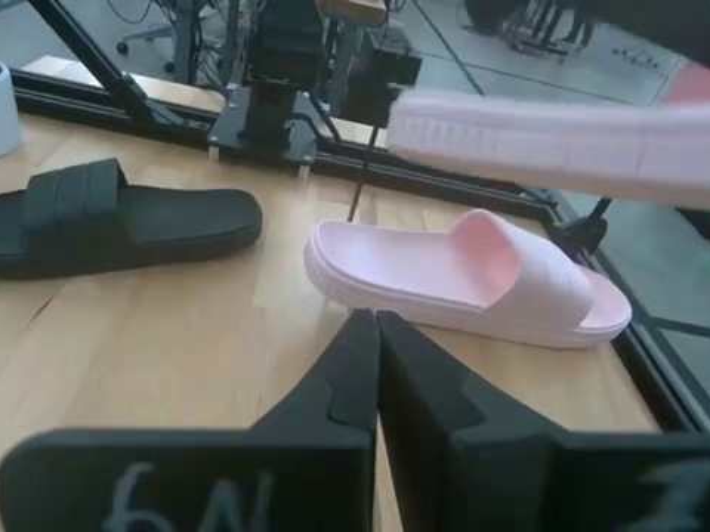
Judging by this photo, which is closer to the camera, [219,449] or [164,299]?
[219,449]

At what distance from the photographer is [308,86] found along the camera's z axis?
21.13 inches

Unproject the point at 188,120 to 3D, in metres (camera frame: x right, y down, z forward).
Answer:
(-0.198, -0.173, 0.561)

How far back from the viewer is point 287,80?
0.525 meters

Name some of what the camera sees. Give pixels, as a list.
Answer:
- slide (592,141)

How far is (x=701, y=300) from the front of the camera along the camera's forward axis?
2223 mm

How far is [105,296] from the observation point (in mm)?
354

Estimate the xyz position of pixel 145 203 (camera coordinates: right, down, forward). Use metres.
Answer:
(-0.179, -0.054, 0.402)

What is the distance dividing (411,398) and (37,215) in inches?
13.95

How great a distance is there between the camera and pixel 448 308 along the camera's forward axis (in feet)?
1.125

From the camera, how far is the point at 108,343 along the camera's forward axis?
1.055ft

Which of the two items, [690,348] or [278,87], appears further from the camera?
[690,348]

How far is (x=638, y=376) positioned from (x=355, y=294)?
10.00 inches

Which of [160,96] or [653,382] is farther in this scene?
[160,96]

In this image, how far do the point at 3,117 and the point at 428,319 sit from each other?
44.3 centimetres

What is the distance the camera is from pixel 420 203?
0.587m

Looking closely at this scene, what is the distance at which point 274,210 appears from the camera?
0.499 m

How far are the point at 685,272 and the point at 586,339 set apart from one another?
244.8 cm
